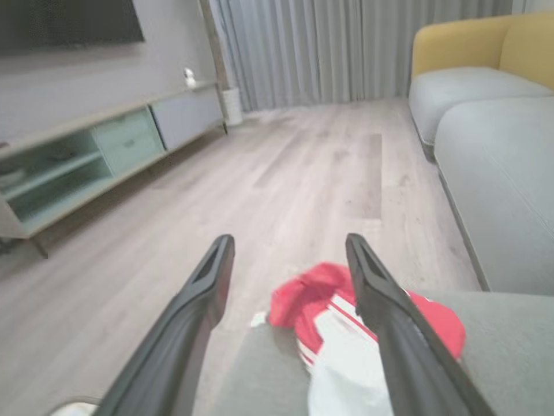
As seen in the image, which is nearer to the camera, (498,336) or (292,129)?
(498,336)

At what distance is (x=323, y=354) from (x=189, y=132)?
230.0cm

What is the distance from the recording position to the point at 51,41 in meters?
1.564

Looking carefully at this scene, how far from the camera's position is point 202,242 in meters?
1.241

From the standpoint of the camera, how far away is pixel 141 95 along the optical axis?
2.281 metres

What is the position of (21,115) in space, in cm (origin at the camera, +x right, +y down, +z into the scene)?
(-136.4, -49.3, 151.4)

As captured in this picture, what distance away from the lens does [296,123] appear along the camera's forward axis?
9.286ft

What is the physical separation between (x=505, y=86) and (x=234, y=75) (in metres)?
3.098

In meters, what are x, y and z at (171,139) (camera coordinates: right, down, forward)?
(-0.773, -0.500, 2.105)

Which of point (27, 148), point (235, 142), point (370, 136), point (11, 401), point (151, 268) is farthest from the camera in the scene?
point (235, 142)

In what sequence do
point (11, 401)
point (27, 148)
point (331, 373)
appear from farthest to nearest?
point (27, 148) > point (11, 401) > point (331, 373)

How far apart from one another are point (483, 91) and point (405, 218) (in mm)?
792

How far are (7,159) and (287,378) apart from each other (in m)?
1.793

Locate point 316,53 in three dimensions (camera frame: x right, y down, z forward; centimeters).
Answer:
(45.6, -178.1, 328.3)

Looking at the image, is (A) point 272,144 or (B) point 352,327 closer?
(B) point 352,327

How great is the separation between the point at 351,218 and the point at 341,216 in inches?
1.84

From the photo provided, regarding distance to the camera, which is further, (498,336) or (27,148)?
(27,148)

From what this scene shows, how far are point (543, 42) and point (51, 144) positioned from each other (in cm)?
280.6

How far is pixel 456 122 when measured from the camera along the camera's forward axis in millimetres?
1113

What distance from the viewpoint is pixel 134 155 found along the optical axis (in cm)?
182.2

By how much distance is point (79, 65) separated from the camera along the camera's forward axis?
1.810 meters

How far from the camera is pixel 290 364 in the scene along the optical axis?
0.312 m

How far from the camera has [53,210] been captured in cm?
139.8
